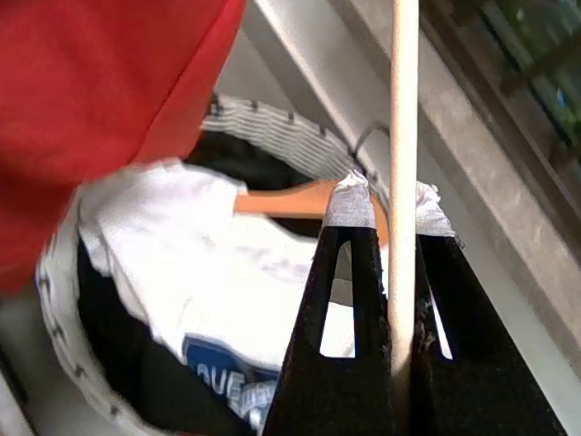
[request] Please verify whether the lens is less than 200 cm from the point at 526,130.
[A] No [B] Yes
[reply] [B] Yes
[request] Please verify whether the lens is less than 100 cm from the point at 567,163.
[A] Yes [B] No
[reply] [A] Yes
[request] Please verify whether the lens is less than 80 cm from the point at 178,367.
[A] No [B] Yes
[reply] [B] Yes
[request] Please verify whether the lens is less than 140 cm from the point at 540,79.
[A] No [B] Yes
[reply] [B] Yes
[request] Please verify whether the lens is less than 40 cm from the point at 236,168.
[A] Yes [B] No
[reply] [B] No
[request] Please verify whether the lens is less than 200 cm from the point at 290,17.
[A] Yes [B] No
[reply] [A] Yes
